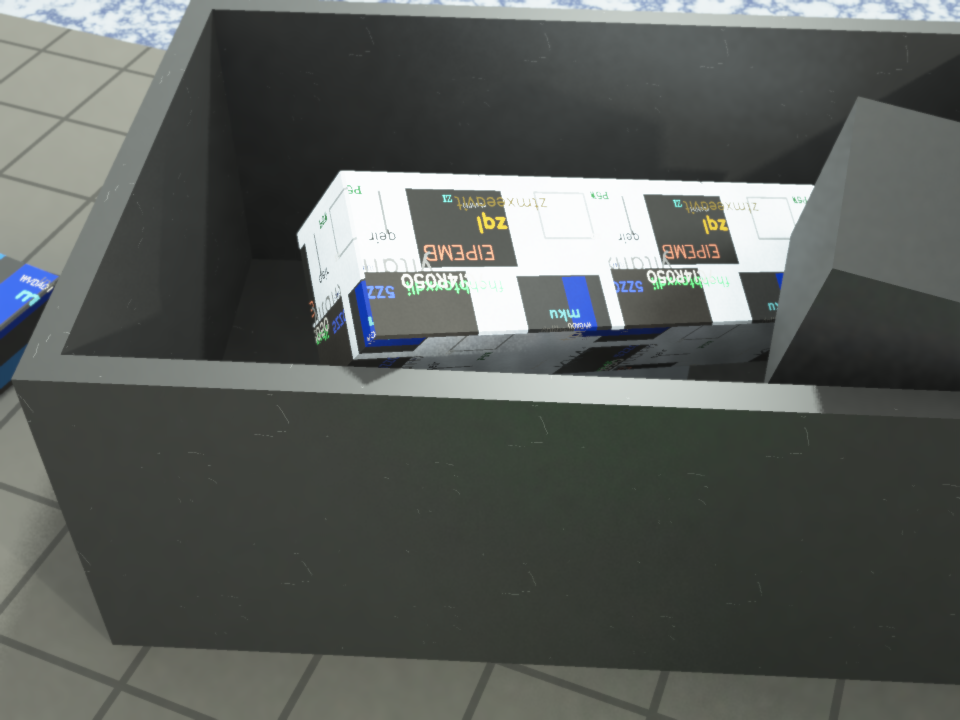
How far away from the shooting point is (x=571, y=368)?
35.3 cm

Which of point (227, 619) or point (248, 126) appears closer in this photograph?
point (227, 619)

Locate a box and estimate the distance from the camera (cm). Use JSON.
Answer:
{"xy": [544, 272], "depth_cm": 31.9}

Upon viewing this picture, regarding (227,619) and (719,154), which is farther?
(719,154)

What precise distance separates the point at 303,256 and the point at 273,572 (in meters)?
0.092

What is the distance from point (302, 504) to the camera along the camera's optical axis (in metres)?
0.317

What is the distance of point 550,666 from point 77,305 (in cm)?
18.0

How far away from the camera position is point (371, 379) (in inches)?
11.39

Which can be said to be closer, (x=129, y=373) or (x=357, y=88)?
(x=129, y=373)

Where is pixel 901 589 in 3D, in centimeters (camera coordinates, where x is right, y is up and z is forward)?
(12.0, -6.5, 33.1)

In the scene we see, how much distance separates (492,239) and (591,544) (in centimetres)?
8.9

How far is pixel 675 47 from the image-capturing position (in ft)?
1.398

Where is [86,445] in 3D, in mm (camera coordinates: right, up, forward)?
(-103, -22, 304)

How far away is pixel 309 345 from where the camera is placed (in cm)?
46.7

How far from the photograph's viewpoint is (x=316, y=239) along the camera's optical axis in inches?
12.59

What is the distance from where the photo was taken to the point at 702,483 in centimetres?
30.3

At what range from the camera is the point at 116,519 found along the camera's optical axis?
0.326 m

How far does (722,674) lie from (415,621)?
0.099 metres
